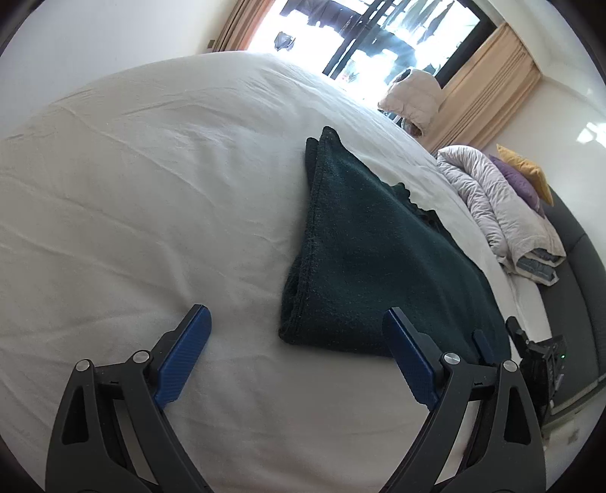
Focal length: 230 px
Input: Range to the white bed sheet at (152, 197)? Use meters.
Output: 0.136
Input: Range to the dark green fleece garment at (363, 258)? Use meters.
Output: 0.191
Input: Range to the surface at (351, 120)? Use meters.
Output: 0.576
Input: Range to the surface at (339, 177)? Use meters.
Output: 0.248
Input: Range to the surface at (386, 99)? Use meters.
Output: 1.647
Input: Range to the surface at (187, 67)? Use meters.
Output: 0.298
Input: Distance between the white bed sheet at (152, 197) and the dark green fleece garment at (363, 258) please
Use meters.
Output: 0.170
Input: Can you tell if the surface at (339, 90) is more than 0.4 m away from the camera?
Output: Yep.
